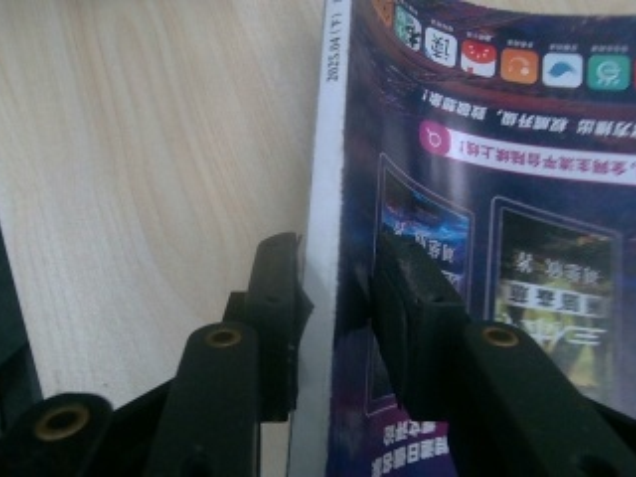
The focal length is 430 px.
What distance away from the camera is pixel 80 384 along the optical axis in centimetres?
13.8

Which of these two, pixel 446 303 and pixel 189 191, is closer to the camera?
pixel 446 303

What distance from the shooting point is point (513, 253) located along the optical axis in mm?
145

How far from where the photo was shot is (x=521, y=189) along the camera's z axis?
152mm

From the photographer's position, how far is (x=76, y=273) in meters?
0.15

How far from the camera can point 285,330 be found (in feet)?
0.24

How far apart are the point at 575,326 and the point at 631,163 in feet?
0.20

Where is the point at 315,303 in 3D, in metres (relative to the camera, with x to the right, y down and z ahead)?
(-0.001, 0.013, 0.084)

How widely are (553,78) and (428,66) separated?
0.05m

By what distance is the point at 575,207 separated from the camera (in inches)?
5.85

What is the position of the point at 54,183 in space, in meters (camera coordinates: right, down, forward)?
(-0.096, -0.020, 0.152)

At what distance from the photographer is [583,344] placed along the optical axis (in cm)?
13.4

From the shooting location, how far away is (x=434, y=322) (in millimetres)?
76

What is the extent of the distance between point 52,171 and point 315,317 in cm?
12.5

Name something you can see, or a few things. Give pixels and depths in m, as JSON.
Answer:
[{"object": "magazine", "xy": [328, 199], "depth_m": 0.090}]

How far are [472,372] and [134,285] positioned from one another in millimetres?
116

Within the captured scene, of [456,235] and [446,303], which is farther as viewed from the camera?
[456,235]

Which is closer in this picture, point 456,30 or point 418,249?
point 418,249
